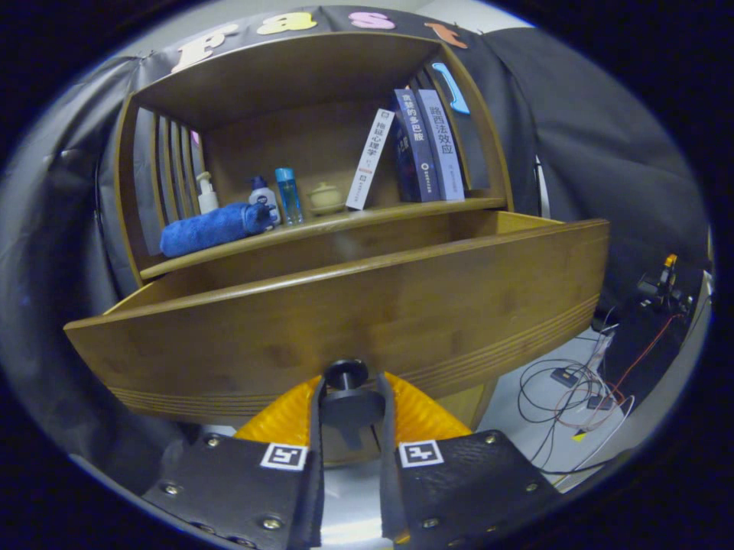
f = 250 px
**Question:** Which object, the drawer seen at (349, 317) or the rolled blue towel seen at (212, 228), has more distance to the camera? Tell me briefly.
**Answer:** Farther: the rolled blue towel

**Question:** the depth at the small pot seen at (326, 198), in metres? Tell me briefly.
**Answer:** Roughly 0.494 m from the viewpoint.

**Question:** Looking at this photo, what's the depth of the dark round knob seen at (346, 376), in metres? Tell me briefly.
**Answer:** Looks like 0.140 m.

**Question:** Depth to the spot at (198, 368), please. [metres] Answer in a sentence.
**Answer:** The spot at (198, 368) sits about 0.137 m away.

**Question:** Figure out the depth difference between the spot at (191, 283) and the closer spot at (178, 389)
[metres] Tell me briefly.
**Answer:** 0.203 m.

**Question:** From where the camera stands, is the spot at (265, 340) or the spot at (276, 453) closer? Answer in a sentence.
**Answer:** The spot at (276, 453) is closer.

